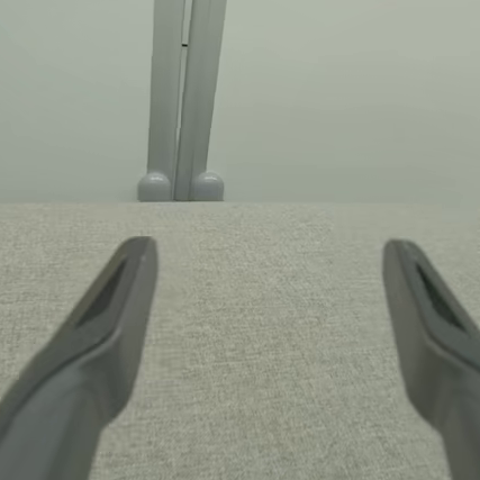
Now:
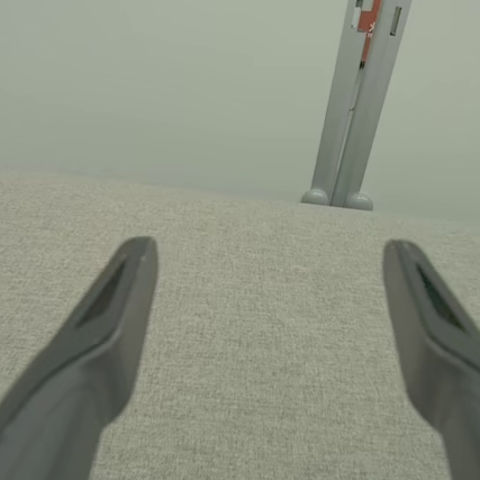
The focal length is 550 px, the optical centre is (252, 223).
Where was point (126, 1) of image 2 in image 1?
out of view
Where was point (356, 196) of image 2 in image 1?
[204, 176]
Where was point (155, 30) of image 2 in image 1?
out of view
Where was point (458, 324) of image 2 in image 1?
on the gripper
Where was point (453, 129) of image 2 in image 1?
[301, 89]
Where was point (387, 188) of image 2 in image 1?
[236, 162]
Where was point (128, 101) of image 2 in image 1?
out of view
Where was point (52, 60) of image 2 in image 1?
out of view
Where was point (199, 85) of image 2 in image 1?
out of view
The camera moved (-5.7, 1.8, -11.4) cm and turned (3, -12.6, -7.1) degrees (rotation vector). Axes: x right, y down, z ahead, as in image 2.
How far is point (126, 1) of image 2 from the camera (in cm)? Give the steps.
Match in image 1: out of view, so can't triangulate
Depth ≈ 67.5 cm
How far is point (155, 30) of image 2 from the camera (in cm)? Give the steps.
Match in image 1: out of view, so can't triangulate
Depth ≈ 69.3 cm
